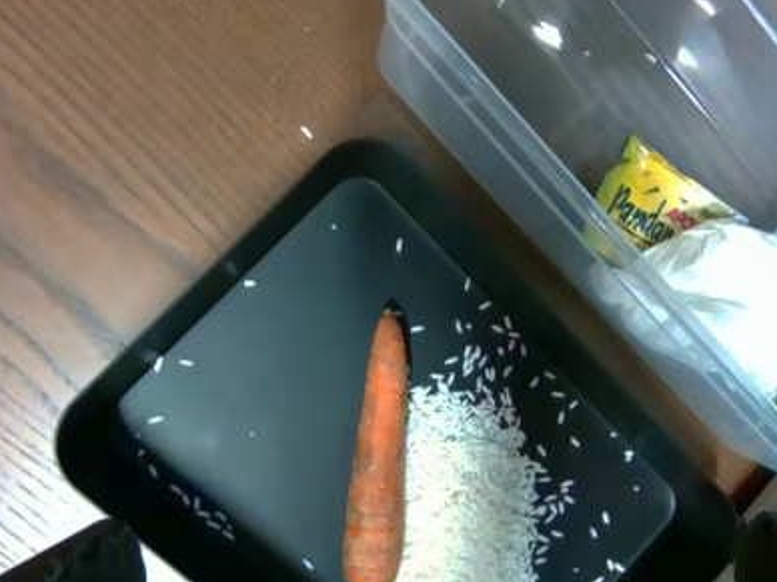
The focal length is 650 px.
Is the black tray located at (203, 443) sitting left or right of the fingertips? -> left
how far is the black tray in front of gripper along the direction its pointing
Report lengths in cm. Leave out the unit. -> 17.0
